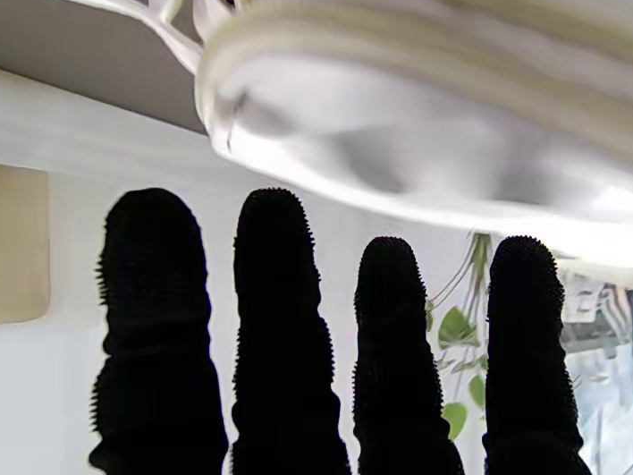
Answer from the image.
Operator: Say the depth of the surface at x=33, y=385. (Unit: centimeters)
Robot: 38.9 cm
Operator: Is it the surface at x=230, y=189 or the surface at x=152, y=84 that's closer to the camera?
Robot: the surface at x=152, y=84
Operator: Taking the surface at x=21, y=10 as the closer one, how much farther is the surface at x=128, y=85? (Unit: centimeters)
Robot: 9.4 cm
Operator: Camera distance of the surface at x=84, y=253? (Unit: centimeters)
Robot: 42.3 cm
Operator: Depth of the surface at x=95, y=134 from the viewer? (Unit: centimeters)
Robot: 43.5 cm
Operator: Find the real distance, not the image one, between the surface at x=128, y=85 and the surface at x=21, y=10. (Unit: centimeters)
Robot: 9.8 cm
